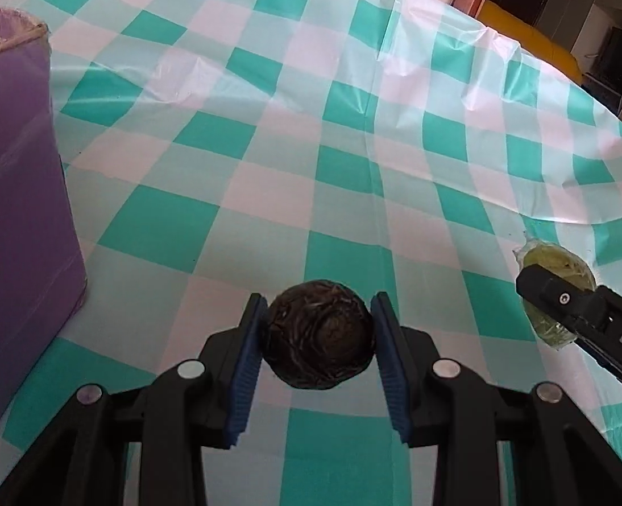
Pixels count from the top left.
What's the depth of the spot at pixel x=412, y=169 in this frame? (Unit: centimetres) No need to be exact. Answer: ~33 cm
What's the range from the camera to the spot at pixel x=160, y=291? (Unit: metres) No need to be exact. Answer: ~0.16 m
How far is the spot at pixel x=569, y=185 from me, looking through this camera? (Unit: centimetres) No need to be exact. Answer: ~36 cm
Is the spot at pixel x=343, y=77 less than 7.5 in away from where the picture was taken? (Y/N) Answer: N
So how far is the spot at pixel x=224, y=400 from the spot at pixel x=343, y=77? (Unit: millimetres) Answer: ~369 mm
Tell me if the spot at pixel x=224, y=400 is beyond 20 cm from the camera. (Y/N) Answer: N
